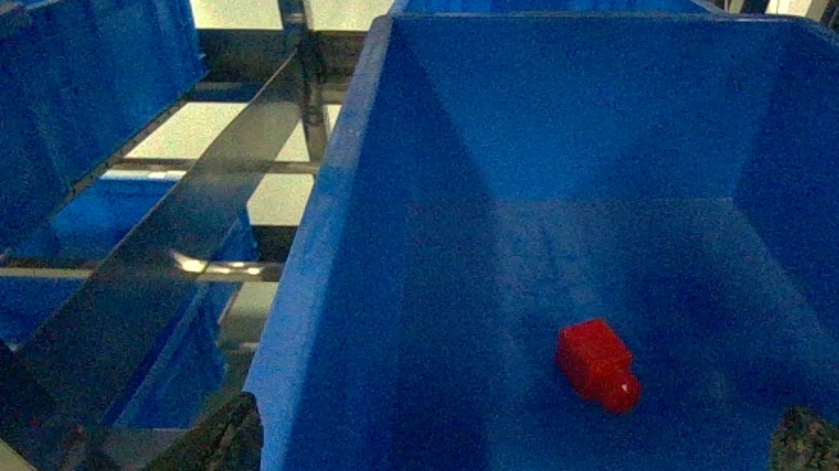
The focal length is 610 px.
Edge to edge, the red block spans 43 mm.
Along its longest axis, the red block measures 62 mm.
